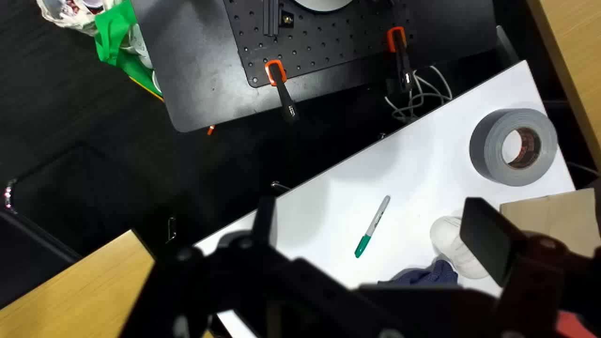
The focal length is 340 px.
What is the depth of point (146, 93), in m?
1.262
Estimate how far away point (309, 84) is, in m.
0.594
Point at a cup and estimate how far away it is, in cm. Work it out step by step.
Position in the image: (452, 241)
Opposite edges: (440, 217), (469, 278)
Size in pixels = sqrt((469 - 440)**2 + (278 - 217)**2) = 68 px
Physical size ~ 11.9 cm
Distance = focal length * physical size / size in pixels = 340 * 11.9 / 68 = 59.5 cm
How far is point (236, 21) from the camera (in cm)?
55.6
